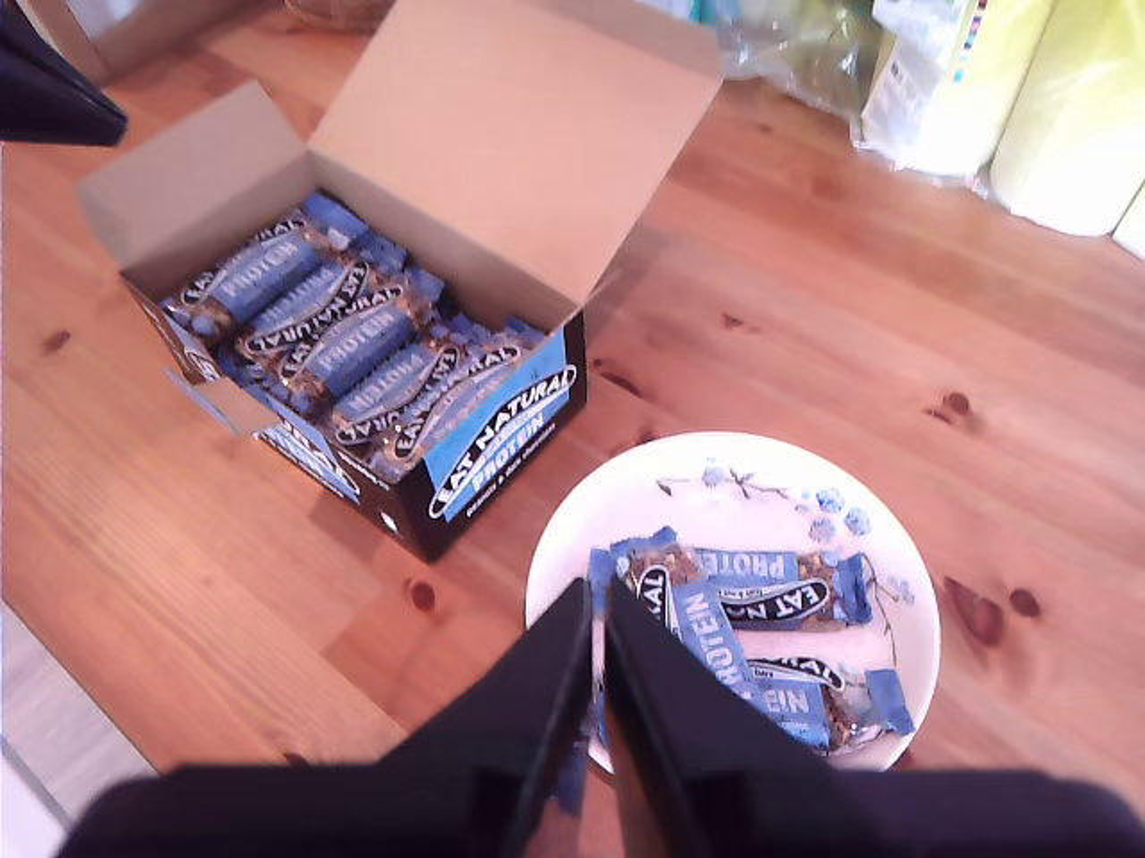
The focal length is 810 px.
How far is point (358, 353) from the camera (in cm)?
48.9
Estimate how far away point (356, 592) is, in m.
0.438
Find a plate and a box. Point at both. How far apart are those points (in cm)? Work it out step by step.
Plate: at (734, 492), depth ≈ 44.9 cm
Box: at (503, 134), depth ≈ 47.1 cm
Difference in the image plane ≈ 24.4 cm
Depth difference = 47.1 − 44.9 = 2.2 cm
Distance = √(difference in the image plane² + depth difference²) = √(24.4² + 2.2²) = 24.5 cm
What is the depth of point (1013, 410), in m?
0.490
